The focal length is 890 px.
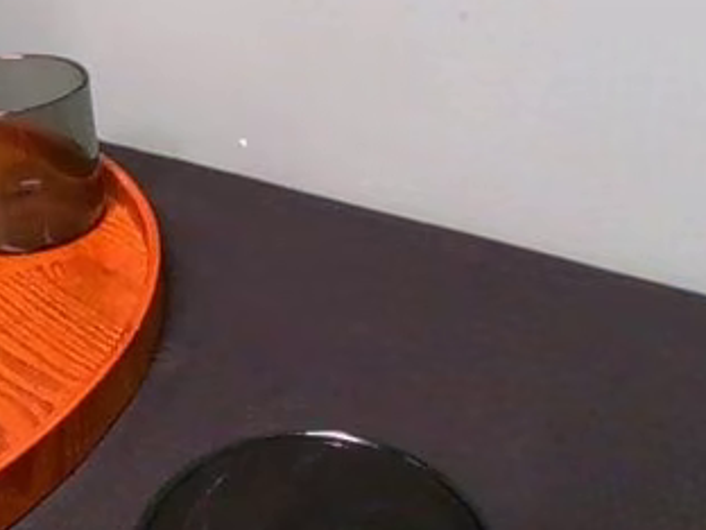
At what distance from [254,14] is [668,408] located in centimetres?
23.6

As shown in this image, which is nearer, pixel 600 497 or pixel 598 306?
pixel 600 497

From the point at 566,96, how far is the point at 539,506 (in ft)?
0.55

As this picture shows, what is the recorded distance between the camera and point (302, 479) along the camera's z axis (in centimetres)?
18.5

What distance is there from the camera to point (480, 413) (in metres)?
0.28

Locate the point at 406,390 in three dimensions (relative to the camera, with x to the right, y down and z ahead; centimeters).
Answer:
(1.7, 4.1, 28.7)

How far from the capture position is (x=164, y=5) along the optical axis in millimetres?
412

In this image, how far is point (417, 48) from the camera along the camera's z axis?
36.5 centimetres

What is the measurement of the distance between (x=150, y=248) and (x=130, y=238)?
1.33 inches

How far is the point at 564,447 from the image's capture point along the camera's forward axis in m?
0.27

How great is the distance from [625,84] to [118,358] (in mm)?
206

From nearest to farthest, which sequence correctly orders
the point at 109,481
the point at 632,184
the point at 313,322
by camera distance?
1. the point at 109,481
2. the point at 313,322
3. the point at 632,184

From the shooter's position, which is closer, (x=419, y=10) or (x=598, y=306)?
(x=598, y=306)

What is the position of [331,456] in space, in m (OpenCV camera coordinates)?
(-0.005, 0.040, 0.184)

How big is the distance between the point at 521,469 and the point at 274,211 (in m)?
0.18

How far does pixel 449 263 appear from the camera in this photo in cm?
35.9

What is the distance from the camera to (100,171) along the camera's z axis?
0.39 meters

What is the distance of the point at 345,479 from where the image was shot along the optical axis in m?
0.18

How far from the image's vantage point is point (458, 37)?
355mm

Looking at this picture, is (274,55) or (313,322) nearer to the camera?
(313,322)

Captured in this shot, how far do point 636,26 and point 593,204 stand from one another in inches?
2.74

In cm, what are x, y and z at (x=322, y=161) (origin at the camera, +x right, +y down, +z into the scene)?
(-1.5, -4.7, 40.8)

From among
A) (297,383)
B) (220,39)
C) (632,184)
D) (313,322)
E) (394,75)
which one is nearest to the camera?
(297,383)
